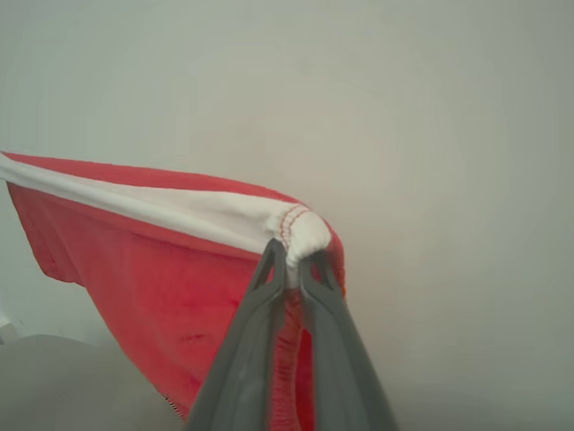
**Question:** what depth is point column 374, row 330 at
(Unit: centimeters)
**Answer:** 36.8 centimeters.

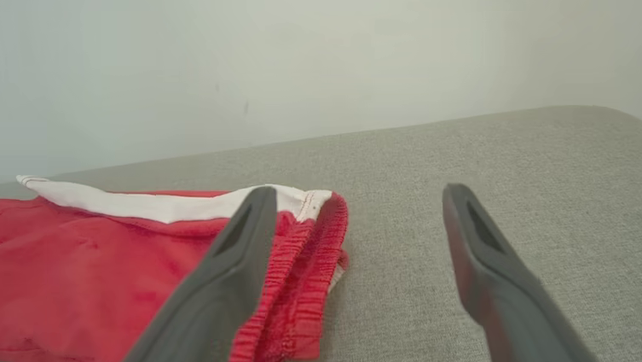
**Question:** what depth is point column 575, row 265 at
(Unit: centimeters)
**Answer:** 23.8 centimeters.

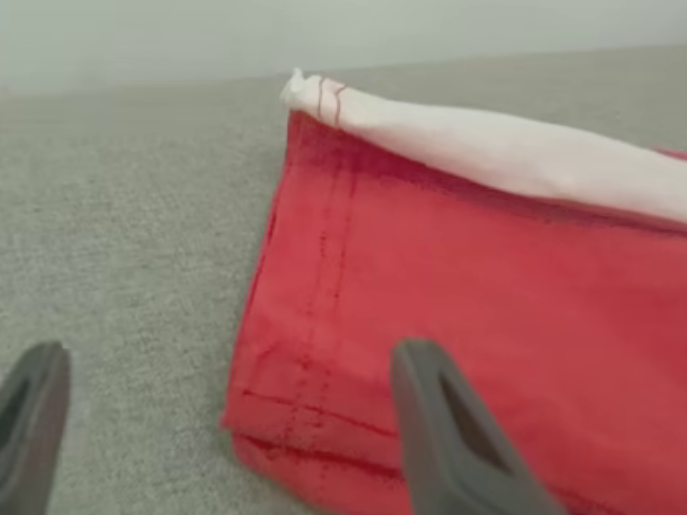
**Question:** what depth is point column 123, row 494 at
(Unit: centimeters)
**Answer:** 14.3 centimeters.

